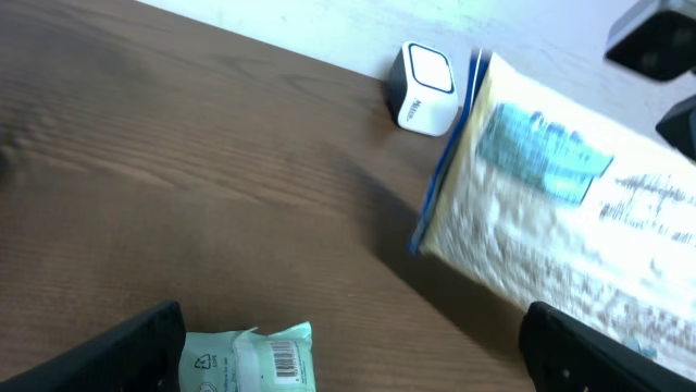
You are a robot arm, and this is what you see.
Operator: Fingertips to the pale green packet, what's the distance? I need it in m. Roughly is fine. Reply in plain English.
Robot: Distance from the fingertips to the pale green packet: 0.13 metres.
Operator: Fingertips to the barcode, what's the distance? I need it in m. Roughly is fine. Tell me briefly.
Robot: Distance from the fingertips to the barcode: 0.13 metres.
